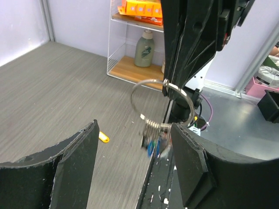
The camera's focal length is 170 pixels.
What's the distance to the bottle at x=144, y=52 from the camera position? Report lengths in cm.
77.3 centimetres.
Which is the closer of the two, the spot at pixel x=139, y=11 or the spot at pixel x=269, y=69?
The spot at pixel x=139, y=11.
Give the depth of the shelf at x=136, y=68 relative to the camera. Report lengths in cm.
81.2 centimetres.
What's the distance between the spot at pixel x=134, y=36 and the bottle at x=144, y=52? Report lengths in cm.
10.4 centimetres.
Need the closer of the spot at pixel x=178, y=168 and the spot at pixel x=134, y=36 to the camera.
The spot at pixel x=178, y=168.
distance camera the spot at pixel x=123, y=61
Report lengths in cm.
84.4 centimetres.
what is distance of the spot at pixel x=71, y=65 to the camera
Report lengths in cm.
77.4 centimetres.
